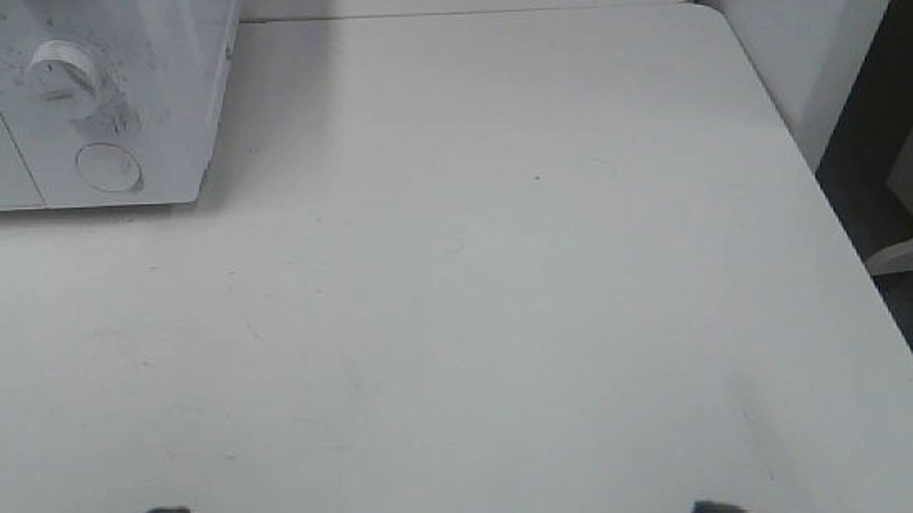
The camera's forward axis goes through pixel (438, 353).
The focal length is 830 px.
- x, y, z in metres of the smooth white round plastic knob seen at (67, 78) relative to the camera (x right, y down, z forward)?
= [-0.189, -0.138, 0.427]
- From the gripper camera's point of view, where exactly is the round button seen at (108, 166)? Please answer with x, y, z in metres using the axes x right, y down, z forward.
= [-0.193, -0.107, 0.491]
